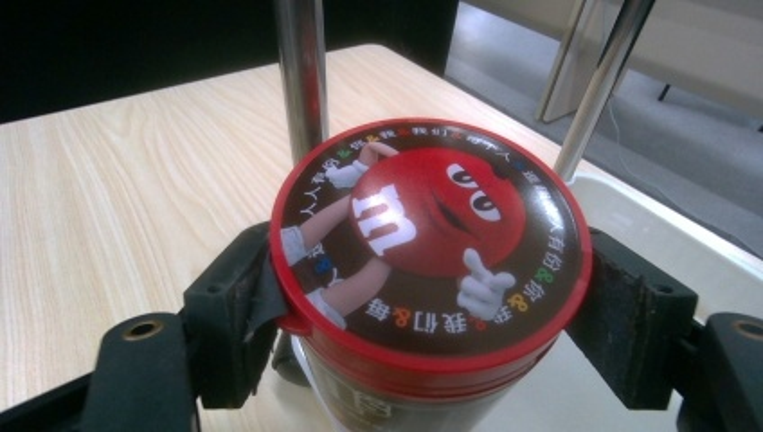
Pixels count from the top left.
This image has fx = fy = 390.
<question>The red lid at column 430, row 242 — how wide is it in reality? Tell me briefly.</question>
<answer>It measures about 62 mm.</answer>
